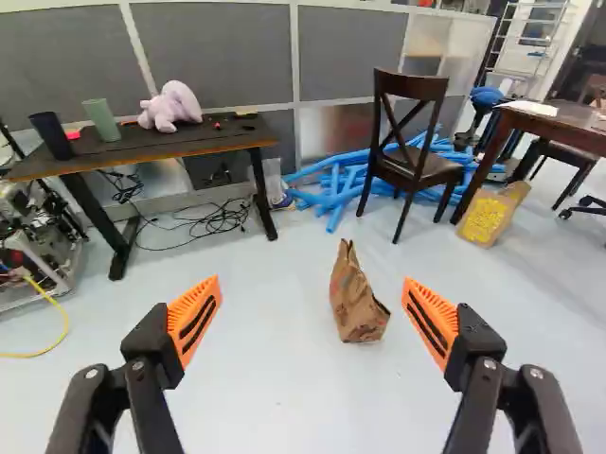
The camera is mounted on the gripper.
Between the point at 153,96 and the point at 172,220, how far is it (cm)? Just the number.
81
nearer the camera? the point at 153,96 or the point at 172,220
point at 153,96
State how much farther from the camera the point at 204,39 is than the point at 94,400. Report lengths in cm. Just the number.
113
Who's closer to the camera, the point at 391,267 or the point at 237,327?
point at 237,327
